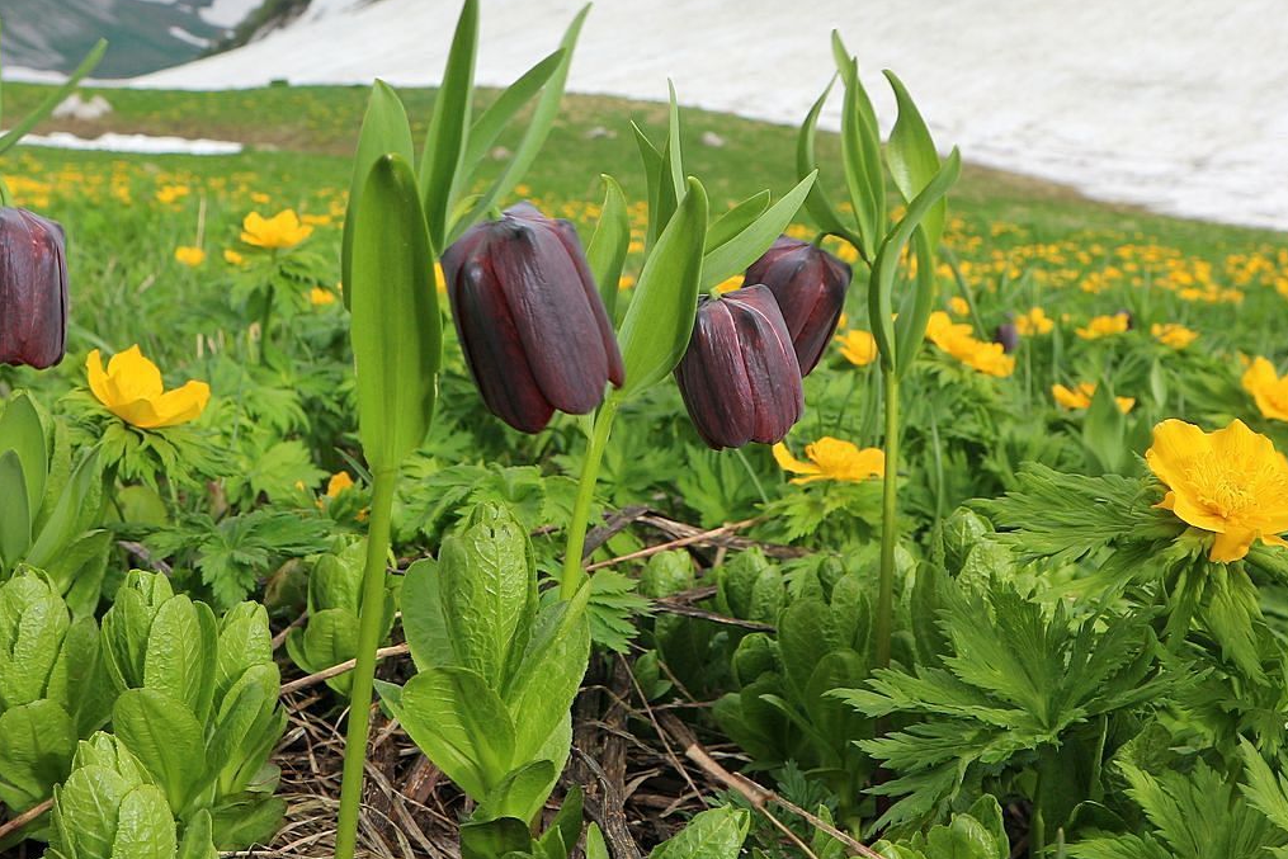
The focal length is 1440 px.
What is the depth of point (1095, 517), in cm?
31.7
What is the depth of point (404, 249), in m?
0.24
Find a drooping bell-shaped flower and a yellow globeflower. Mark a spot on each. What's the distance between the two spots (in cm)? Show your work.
Drooping bell-shaped flower: at (529, 319), depth ≈ 27.5 cm
Yellow globeflower: at (1240, 486), depth ≈ 29.4 cm
Gap across the image ≈ 14.9 cm
Depth gap = 29.4 − 27.5 = 1.9 cm
Total distance = √(gap across the image² + depth gap²) = √(14.9² + 1.9²) = 15.0 cm
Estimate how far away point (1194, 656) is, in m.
0.32
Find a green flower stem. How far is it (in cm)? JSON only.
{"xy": [359, 745], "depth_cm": 27.8}
